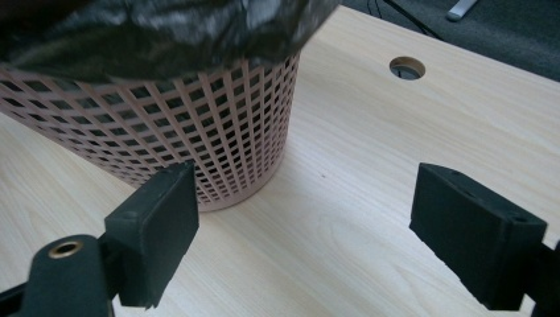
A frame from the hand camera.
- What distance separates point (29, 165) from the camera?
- Roughly 13.7 inches from the viewpoint.
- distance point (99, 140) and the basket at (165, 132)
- Best guess: 1.5 inches.
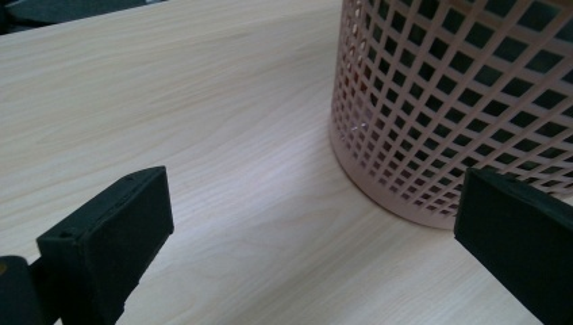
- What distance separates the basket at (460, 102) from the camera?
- Roughly 5.0 inches from the viewpoint.
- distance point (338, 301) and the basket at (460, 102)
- Best guess: 5.9 inches.
